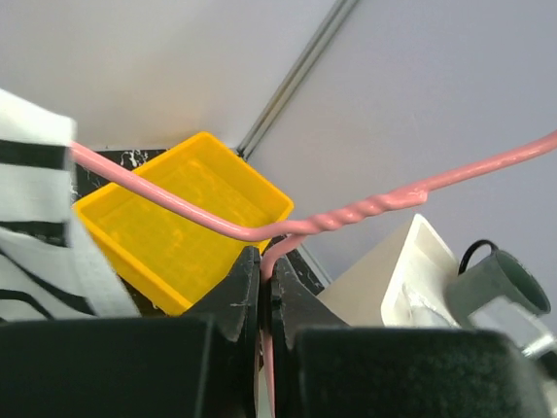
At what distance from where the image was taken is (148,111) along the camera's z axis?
0.684 meters

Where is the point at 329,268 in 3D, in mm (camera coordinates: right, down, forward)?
(116, 137, 872)

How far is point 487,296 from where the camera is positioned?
467 millimetres

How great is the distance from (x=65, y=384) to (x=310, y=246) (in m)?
0.884

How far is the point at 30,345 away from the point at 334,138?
83.0cm

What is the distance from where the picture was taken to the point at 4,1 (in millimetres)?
419

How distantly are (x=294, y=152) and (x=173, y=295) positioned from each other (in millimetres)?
505

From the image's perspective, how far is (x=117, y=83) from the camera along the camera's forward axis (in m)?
0.596

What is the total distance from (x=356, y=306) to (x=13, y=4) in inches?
20.40

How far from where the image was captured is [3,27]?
1.440 feet

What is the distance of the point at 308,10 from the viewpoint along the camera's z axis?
0.729 metres

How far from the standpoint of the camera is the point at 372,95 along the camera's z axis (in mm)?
766

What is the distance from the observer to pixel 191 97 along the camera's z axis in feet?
2.374

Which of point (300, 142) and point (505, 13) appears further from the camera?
point (300, 142)

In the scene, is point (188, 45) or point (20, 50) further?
point (188, 45)

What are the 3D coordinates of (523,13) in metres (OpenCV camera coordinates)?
(0.386, -0.309, 0.598)

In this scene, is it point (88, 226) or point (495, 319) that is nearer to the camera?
point (495, 319)
